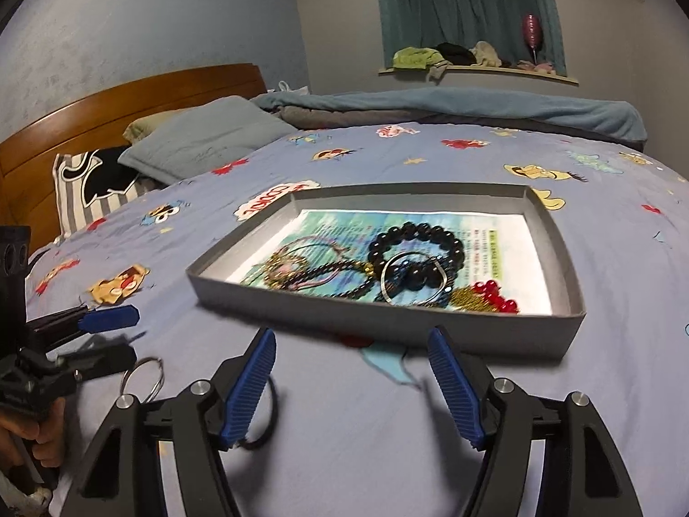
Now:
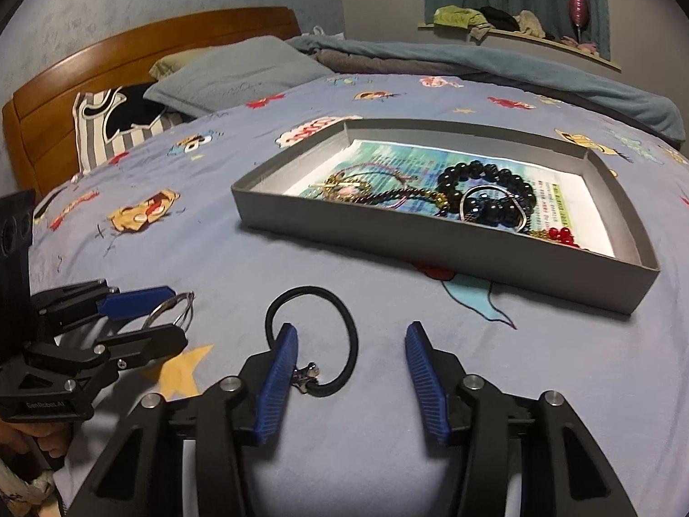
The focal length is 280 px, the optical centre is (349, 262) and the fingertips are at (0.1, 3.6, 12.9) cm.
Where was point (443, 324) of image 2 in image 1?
[353, 389]
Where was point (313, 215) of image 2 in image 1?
[252, 297]
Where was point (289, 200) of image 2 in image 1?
[231, 286]
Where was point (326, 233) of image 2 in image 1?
[265, 312]
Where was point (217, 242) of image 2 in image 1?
[179, 317]
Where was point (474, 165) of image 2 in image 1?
[407, 227]
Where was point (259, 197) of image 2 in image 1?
[207, 281]
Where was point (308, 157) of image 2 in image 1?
[257, 233]
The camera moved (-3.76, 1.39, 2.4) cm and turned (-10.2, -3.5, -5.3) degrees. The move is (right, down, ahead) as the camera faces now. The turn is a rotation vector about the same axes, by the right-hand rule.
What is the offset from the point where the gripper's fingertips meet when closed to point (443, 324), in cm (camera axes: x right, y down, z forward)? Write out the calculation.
In image 1: (353, 389)
Lens distortion: small
With the camera's turn undone = (353, 389) rotated by (10.2, 3.5, 5.3) degrees = (361, 334)
Disparity in x = 361 − 443 = -82 px
Pixels from centre = 361 − 349 = 12 px
Depth = (focal length × move right − pixels from centre × move ahead) / disparity = (280 × (-3.76) − 12 × 2.4) / (-82) = (-1052.8 − 28.8) / (-82) = -1081.6 / (-82) = 13.2 cm
Right of the camera ≈ 4.7 cm
Down from the camera ≈ 3.1 cm
From the fingertips = (right, down, depth) − fingertips = (4.7, 3.1, 13.2) − (0.1, 3.6, 12.9) = (4.6, -0.5, 0.3) cm
Between the fingers? maybe
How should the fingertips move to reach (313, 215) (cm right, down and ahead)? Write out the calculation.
In image 1: (252, 297)
Lens distortion: too large to triangulate
Estimated depth ≈ 16.9 cm
Right of the camera = (x − centre x) × depth / focal length = (313 − 349) × 16.9 / 280 = -2.2 cm
Down from the camera = (y − centre y) × depth / focal length = (215 − 262) × 16.9 / 280 = -2.8 cm
From the fingertips = (right, down, depth) − fingertips = (-2.2, -2.8, 16.9) − (0.1, 3.6, 12.9) = (-2.3, -6.4, 4.0) cm
Between the fingers? no
